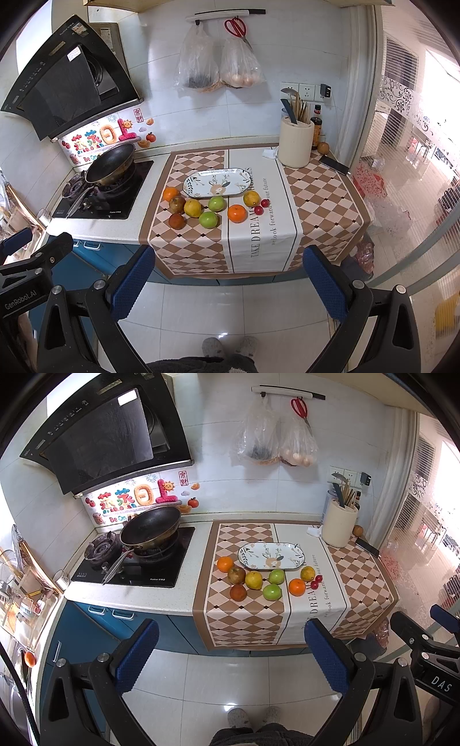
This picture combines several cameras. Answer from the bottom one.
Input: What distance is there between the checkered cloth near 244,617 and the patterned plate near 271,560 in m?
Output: approximately 0.273 metres
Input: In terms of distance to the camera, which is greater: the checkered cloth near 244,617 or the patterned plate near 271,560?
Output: the patterned plate
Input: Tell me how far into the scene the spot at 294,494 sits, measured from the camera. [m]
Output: approximately 0.828 metres
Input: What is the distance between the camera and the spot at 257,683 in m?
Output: approximately 1.021 metres
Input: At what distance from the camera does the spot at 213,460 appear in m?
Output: approximately 0.719 metres
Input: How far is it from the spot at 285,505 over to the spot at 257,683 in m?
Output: approximately 1.155 metres
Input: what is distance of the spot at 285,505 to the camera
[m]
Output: approximately 0.885 metres
